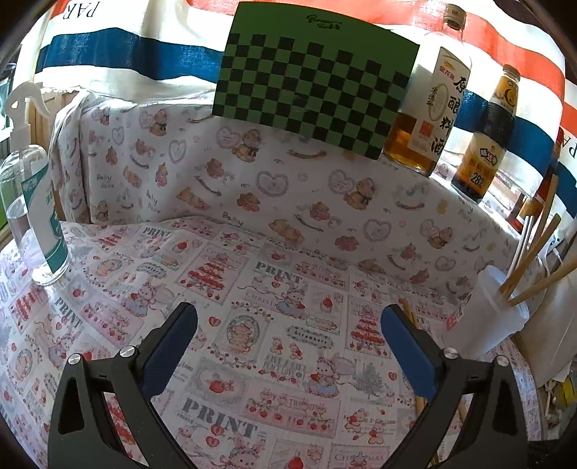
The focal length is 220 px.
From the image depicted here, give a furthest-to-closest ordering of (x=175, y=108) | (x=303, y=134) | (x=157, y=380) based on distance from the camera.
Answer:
(x=175, y=108)
(x=303, y=134)
(x=157, y=380)

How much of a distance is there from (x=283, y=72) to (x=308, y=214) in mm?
157

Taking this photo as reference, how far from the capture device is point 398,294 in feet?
0.88

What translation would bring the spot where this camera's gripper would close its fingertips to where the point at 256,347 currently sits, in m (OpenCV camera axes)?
(-0.025, 0.054, 0.036)

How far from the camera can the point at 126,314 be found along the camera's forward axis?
0.15m

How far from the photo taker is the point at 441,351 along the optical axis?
0.209 feet

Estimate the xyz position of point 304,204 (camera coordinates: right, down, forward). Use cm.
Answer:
(1.9, -4.1, 24.7)

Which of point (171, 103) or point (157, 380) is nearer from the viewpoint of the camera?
point (157, 380)

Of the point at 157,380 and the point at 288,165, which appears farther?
the point at 288,165

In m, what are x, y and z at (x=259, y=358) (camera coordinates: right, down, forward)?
(-0.022, 0.095, 0.160)

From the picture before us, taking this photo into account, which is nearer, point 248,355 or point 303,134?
point 248,355

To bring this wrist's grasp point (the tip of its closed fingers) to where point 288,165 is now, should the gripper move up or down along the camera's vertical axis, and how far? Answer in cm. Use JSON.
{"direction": "up", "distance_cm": 11.4}

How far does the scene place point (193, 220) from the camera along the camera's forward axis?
0.920ft

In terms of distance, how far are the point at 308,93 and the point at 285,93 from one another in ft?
0.07

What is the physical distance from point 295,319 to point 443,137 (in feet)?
0.86

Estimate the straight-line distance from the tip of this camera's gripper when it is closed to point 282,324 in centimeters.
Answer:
7.5

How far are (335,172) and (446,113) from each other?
157 mm

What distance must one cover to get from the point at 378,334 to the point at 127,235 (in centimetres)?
34.3

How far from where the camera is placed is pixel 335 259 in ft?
0.95

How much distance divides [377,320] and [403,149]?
0.20m

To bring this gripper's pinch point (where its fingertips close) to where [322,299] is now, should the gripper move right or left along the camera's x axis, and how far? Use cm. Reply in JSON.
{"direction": "right", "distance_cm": 3.9}

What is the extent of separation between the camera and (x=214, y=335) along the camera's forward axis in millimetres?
165

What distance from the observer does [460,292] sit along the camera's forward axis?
0.935 ft

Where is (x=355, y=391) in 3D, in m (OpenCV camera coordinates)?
(0.058, 0.128, 0.150)

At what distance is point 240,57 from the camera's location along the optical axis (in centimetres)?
15.0

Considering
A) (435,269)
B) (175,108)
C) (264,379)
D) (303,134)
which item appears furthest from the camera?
(435,269)

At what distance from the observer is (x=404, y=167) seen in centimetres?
21.1
